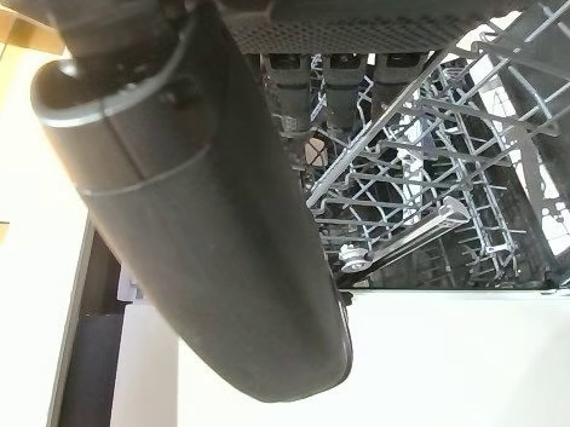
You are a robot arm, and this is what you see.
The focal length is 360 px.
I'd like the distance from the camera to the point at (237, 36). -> Roughly 2.8 inches.
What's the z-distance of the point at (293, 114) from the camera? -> Roughly 6.0 inches.
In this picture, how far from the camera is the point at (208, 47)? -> Roughly 2.2 inches.
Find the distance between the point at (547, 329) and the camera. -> Roughly 15.6 inches.
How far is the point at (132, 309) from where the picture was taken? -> Roughly 9.7 inches.
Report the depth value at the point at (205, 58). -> Roughly 2.1 inches.
